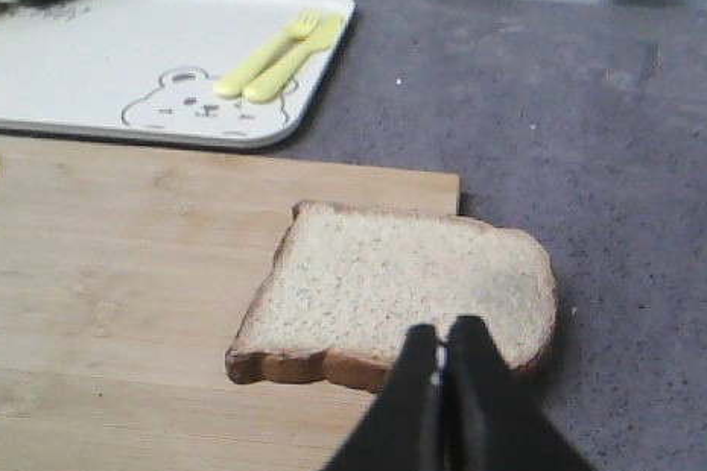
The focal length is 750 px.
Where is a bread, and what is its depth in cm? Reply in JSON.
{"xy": [361, 274], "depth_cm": 35.3}
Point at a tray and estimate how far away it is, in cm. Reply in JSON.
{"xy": [120, 61], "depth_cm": 58.0}
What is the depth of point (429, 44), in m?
0.639
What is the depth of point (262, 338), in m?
0.318
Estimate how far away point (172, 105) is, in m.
0.530
